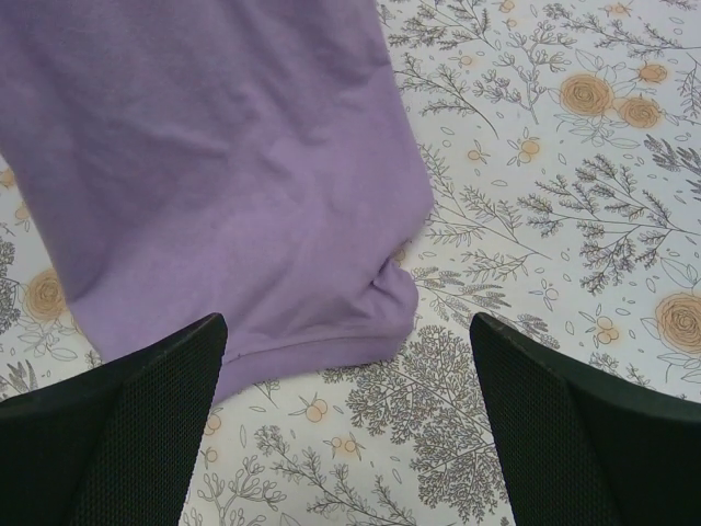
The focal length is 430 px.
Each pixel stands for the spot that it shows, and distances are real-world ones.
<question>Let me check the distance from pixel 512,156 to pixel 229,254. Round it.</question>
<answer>approximately 9 inches</answer>
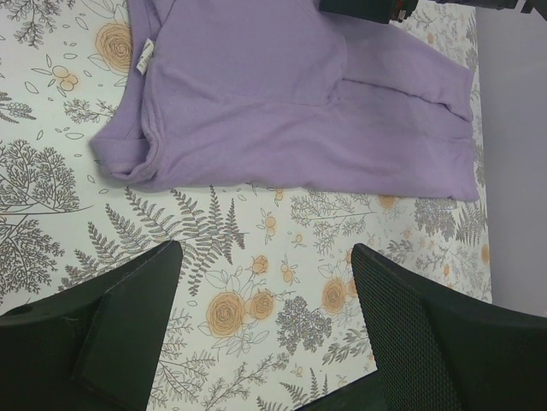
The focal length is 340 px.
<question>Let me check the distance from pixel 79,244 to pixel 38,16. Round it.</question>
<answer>approximately 6 inches</answer>
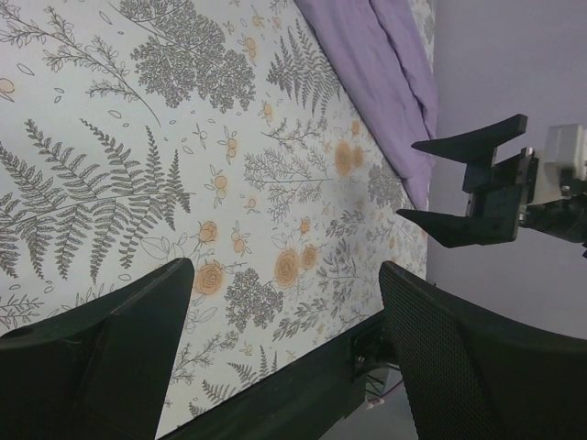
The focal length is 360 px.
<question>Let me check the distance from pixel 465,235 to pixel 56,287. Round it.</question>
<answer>approximately 15 inches</answer>
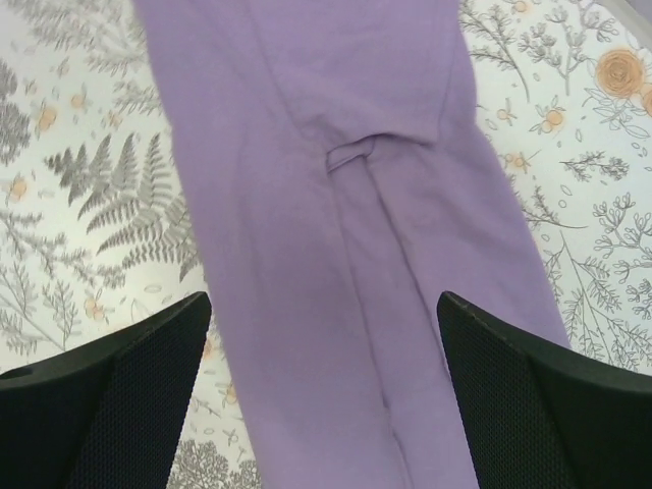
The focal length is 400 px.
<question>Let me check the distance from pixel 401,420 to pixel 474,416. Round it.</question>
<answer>approximately 8 inches</answer>
